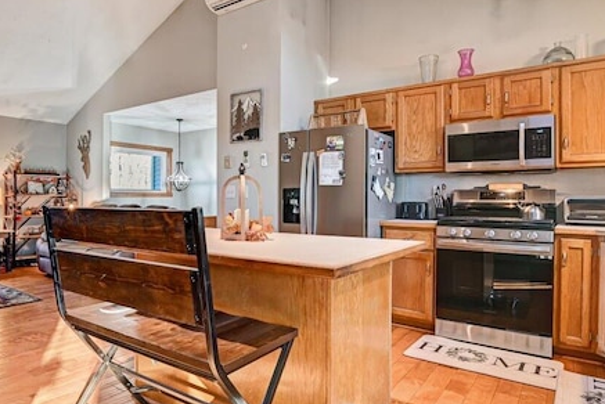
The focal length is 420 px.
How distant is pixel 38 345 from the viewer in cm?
287

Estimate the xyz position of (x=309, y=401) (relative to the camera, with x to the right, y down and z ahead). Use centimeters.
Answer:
(2, 74, 158)

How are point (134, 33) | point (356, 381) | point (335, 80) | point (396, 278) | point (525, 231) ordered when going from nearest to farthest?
point (356, 381)
point (525, 231)
point (396, 278)
point (335, 80)
point (134, 33)

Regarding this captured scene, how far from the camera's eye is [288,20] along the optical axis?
3896mm

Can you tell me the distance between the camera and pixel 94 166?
21.3 feet

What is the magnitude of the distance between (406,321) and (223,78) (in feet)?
9.42

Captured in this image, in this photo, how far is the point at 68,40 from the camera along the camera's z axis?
17.2 ft

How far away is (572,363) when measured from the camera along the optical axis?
2.92 meters

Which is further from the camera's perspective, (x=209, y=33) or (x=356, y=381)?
(x=209, y=33)

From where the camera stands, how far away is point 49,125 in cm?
674

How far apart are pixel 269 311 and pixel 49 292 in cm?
385

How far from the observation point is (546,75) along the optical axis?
10.4 feet

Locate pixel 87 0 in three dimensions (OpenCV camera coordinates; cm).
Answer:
(-262, -245, 483)

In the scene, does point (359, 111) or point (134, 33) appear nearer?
point (359, 111)

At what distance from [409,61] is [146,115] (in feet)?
14.3

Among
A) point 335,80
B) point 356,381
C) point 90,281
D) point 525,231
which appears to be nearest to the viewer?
point 90,281

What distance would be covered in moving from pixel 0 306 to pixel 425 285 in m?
3.88

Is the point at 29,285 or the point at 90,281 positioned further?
the point at 29,285

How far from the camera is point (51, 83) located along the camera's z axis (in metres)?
5.82

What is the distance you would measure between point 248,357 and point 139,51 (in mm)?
5707

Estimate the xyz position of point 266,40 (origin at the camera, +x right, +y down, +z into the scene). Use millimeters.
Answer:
(-348, -1512, 3885)

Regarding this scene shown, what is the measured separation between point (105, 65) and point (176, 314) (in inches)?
233

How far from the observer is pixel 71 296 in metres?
4.30
